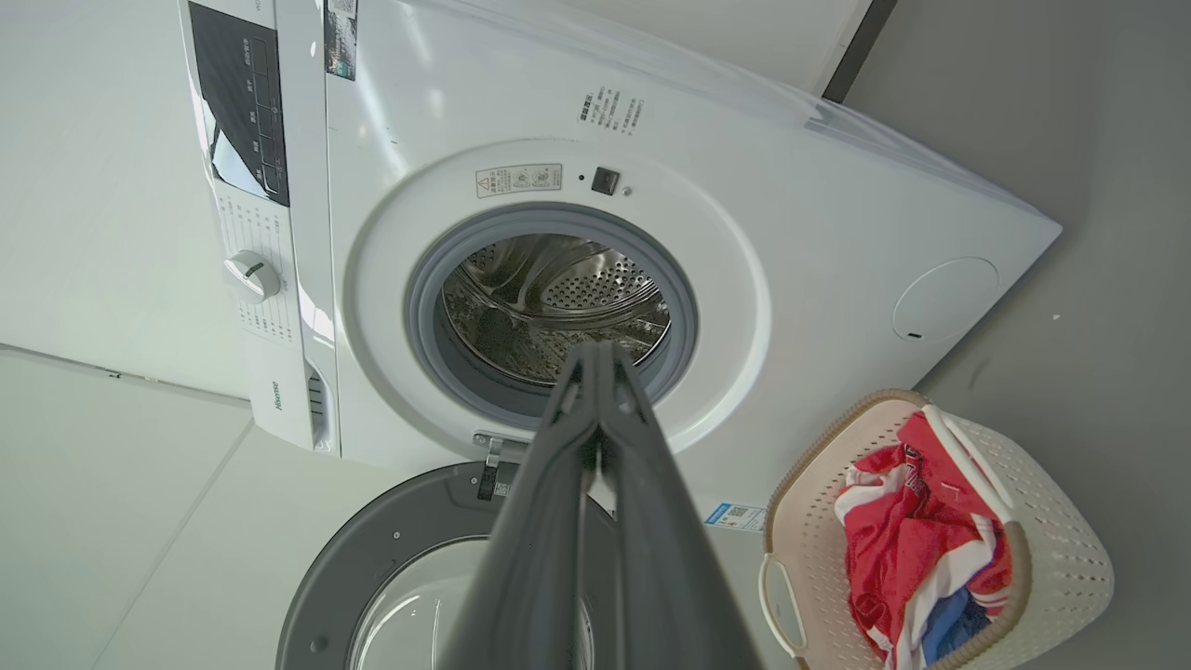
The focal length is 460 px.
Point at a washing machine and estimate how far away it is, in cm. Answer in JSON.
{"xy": [515, 184], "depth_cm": 43.6}
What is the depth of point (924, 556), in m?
0.445
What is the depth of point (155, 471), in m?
1.183
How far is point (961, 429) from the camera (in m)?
0.396
